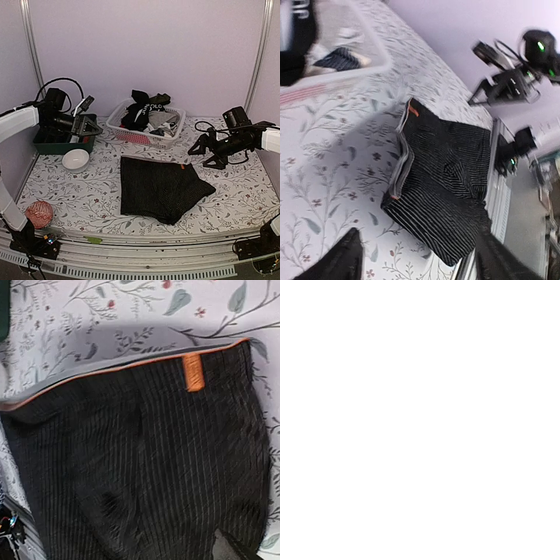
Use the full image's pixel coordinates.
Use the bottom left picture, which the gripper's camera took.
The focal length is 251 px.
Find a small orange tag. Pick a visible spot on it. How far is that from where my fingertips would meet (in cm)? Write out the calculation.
Where the fingertips would meet: pixel (113, 551), depth ≈ 9.3 cm
Small orange tag: pixel (193, 370), depth ≈ 17.7 cm
Forward = object depth - fingertip depth = 17.7 - 9.3 = 8.4 cm
Right of the fingertips ≈ 6.0 cm
Down from the fingertips ≈ -9.2 cm
Distance = √(forward² + right² + down²) = √(8.4² + 6.0² + (-9.2)²) = 13.8 cm
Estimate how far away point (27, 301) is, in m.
0.409
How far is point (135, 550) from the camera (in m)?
0.234
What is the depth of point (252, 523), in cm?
17.1
